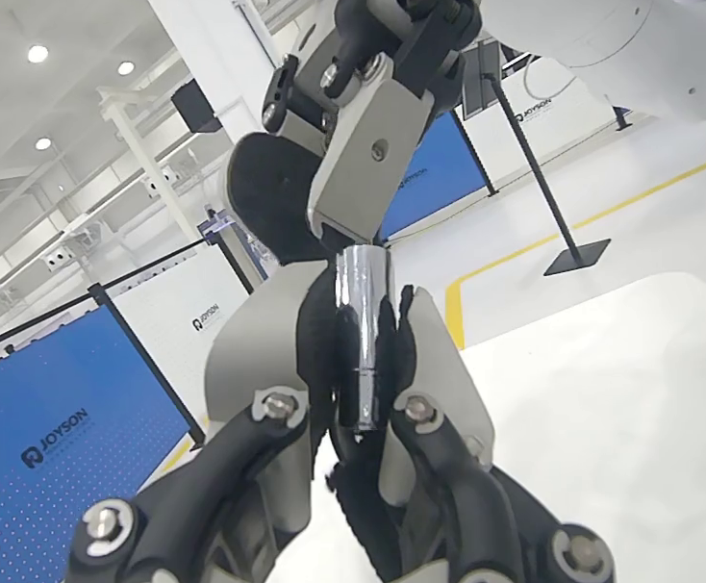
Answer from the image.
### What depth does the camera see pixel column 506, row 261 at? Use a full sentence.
The range from the camera to pixel column 506, row 261 is 3.04m.

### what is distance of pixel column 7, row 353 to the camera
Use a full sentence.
By my estimate, pixel column 7, row 353 is 2.05m from the camera.

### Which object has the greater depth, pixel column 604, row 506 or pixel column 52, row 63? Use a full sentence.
Between pixel column 604, row 506 and pixel column 52, row 63, the one lying at greater depth is pixel column 52, row 63.

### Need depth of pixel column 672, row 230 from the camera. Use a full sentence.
The scene depth at pixel column 672, row 230 is 2.23m.

